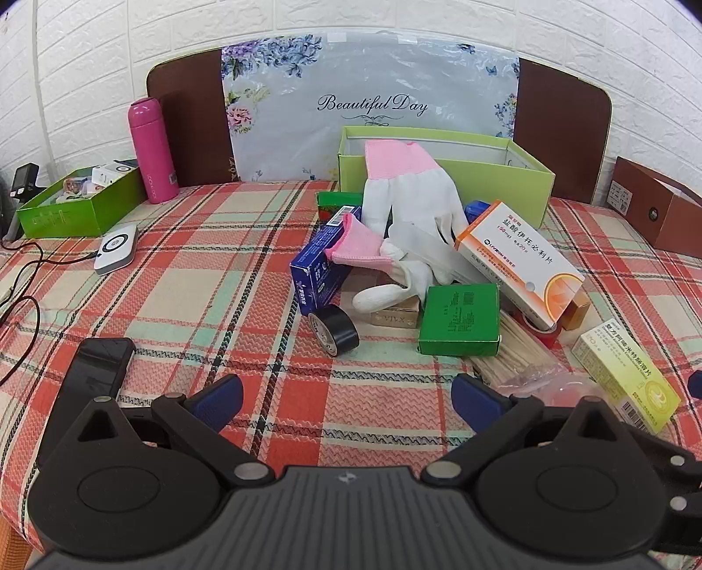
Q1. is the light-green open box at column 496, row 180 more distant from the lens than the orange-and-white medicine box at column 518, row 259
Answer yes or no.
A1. Yes

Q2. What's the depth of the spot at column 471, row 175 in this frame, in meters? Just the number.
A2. 0.347

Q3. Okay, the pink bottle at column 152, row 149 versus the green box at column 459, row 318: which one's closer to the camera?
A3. green box

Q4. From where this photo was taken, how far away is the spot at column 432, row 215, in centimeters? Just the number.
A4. 30.6

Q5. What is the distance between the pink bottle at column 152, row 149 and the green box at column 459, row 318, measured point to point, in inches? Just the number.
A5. 21.3

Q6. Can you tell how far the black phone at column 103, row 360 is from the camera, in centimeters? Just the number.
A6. 22.6

